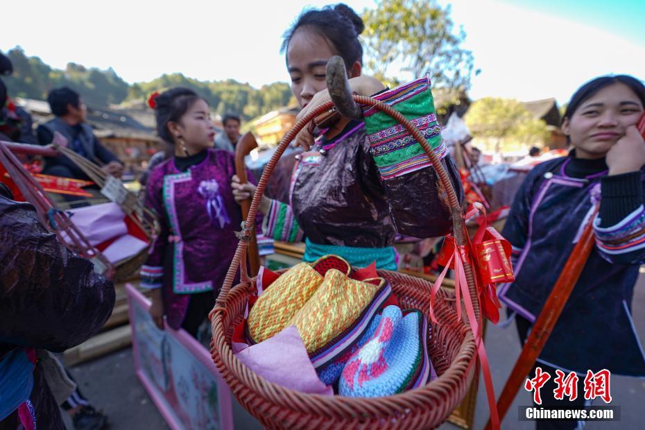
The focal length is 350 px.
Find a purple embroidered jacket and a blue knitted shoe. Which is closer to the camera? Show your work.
Purple embroidered jacket: at (191, 229), depth ~ 127.4 cm
Blue knitted shoe: at (389, 358), depth ~ 59.2 cm
Depths: 59.2 < 127.4
Closer: blue knitted shoe
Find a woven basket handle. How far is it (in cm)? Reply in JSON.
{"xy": [303, 122], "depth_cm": 62.6}
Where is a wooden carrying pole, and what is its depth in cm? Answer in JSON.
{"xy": [246, 203], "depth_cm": 108.1}
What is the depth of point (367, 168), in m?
0.773
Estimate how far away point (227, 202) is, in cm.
126.9
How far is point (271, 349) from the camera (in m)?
0.578
